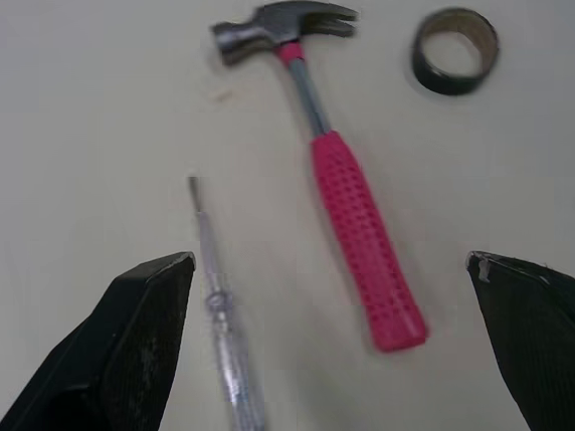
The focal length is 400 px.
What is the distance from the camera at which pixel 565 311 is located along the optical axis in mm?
65

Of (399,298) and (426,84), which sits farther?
(426,84)

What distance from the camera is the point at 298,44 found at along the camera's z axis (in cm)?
20.4

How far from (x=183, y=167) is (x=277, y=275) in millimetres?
76

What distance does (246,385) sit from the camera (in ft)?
0.562

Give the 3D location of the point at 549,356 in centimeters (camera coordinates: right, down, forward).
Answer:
(4.7, 2.5, 6.8)

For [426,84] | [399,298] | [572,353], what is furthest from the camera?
[426,84]

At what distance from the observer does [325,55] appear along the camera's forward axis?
0.215m

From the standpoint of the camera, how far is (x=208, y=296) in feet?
0.605

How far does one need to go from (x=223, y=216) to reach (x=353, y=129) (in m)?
0.079

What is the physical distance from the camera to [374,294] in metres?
0.167

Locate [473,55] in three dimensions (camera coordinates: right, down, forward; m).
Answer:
(0.098, -0.084, 0.203)

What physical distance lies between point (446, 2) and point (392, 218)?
0.128m

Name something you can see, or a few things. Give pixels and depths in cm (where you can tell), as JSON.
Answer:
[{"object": "tape roll", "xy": [456, 51], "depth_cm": 20.5}, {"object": "pink-handled hammer", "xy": [337, 185], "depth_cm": 18.0}, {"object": "clear screwdriver", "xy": [221, 327]}]

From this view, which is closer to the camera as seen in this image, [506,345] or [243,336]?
[506,345]

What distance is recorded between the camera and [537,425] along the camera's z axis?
0.071m

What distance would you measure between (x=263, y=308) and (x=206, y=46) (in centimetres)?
15.0

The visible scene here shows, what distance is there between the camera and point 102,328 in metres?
0.064
